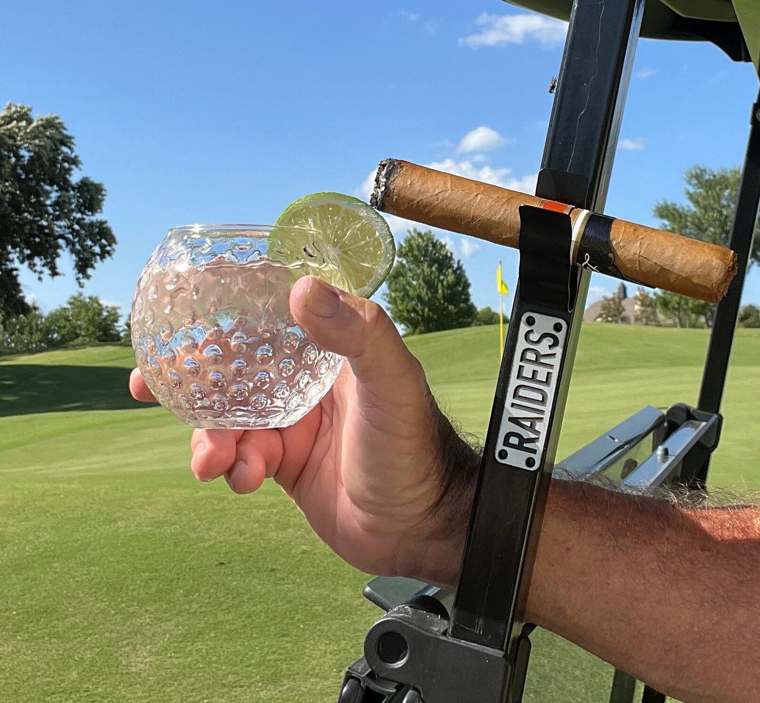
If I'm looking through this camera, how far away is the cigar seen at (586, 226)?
around 0.473 metres
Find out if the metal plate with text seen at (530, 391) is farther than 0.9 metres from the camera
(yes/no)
no
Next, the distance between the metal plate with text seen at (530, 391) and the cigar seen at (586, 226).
around 0.066 metres
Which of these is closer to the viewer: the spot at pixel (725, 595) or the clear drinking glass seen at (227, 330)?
the clear drinking glass seen at (227, 330)
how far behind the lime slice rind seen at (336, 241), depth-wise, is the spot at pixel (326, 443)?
around 0.126 metres
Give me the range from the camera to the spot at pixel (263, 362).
around 0.532 metres
